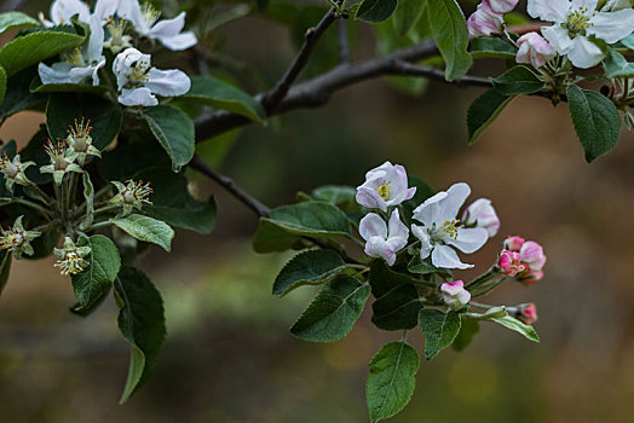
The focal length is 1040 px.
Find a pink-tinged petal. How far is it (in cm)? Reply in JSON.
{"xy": [470, 239], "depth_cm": 47.5}
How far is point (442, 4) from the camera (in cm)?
45.0
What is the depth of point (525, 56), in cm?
43.9
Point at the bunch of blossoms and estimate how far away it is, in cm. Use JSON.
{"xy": [443, 237], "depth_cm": 46.4}
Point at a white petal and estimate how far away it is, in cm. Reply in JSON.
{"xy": [167, 82], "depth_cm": 48.1}
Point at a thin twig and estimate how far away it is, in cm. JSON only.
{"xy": [298, 62], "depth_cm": 50.6}
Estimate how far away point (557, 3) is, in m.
0.442
